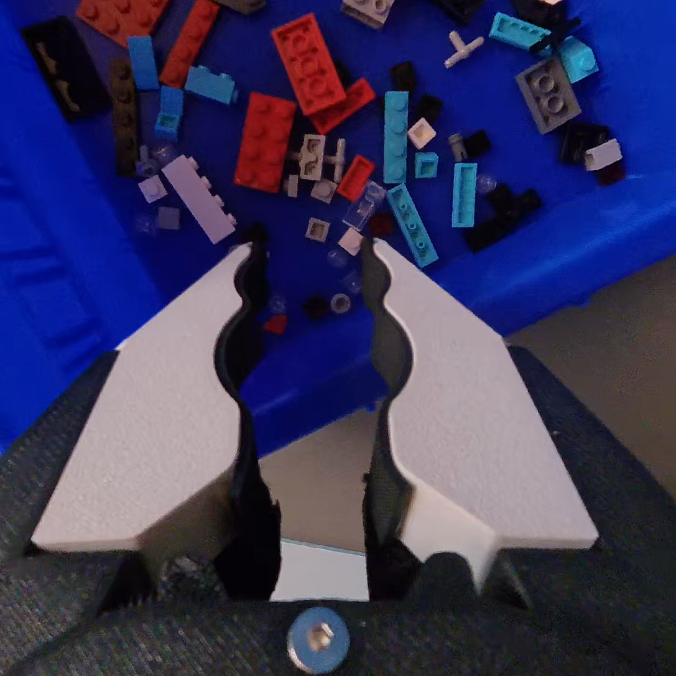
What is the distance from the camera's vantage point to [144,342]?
0.311 ft

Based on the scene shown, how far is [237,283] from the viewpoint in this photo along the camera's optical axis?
112 mm

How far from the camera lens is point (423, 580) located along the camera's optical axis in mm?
62

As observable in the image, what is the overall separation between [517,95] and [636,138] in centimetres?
4.6

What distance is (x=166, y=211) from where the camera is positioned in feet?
0.581

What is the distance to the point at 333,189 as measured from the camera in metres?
0.183

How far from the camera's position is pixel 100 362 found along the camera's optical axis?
0.090 meters

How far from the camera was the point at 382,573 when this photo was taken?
224 millimetres

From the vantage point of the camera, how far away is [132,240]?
18.0cm

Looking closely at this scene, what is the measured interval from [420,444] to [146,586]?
4.2 cm

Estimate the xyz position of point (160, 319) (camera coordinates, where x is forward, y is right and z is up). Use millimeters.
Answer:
(101, -36, 4)

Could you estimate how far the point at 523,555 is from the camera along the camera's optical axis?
0.065m

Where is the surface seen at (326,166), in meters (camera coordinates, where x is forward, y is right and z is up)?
(0.184, -0.005, 0.065)

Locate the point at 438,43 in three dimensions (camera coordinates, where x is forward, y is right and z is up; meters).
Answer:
(0.179, 0.037, 0.110)

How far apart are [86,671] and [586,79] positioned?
0.223 metres

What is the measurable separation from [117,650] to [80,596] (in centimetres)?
1.1
